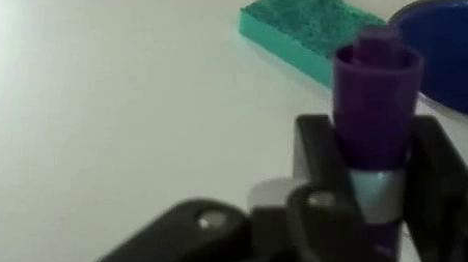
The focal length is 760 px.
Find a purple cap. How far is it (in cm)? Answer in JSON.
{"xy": [379, 64], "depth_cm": 15.8}
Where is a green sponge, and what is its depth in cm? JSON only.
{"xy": [300, 21], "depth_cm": 49.5}
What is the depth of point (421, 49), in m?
0.396
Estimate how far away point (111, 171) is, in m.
0.403
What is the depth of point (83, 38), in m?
0.494
